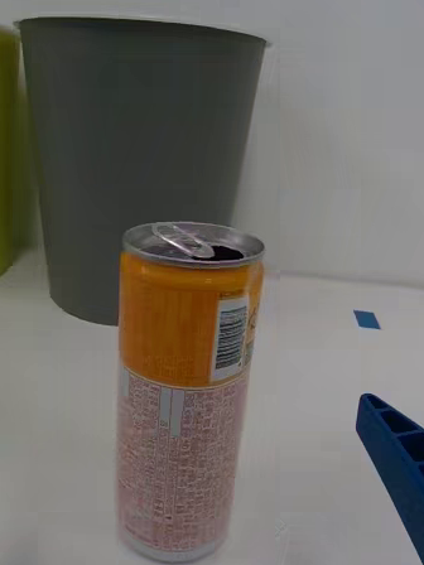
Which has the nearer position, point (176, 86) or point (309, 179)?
point (176, 86)

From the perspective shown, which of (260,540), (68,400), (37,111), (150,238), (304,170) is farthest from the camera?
(304,170)

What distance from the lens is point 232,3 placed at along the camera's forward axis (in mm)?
477

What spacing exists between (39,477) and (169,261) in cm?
15.0

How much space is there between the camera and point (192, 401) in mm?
173

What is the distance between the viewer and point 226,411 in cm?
18.2

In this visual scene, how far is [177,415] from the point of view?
0.573 ft

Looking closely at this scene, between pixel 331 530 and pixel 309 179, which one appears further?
pixel 309 179

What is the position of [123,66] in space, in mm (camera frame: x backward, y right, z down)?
(-318, -58, -142)

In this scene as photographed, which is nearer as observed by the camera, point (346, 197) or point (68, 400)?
point (68, 400)

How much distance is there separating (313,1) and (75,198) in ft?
0.999

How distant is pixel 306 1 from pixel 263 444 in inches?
16.20

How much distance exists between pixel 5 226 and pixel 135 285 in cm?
37.6

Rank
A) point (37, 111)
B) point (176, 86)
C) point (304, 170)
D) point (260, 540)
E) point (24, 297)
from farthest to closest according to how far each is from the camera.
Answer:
point (304, 170)
point (24, 297)
point (37, 111)
point (176, 86)
point (260, 540)

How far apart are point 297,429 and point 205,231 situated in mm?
160

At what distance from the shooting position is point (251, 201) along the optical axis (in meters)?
0.547

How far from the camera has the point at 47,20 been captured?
12.50 inches

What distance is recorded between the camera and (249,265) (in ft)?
0.542

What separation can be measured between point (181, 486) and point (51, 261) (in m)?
0.281

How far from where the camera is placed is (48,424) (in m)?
0.279

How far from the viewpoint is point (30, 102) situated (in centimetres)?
36.6

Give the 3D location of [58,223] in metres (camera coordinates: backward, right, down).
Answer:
(-0.390, -0.123, -0.047)

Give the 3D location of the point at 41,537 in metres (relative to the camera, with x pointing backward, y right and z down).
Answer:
(-0.207, -0.073, 0.109)
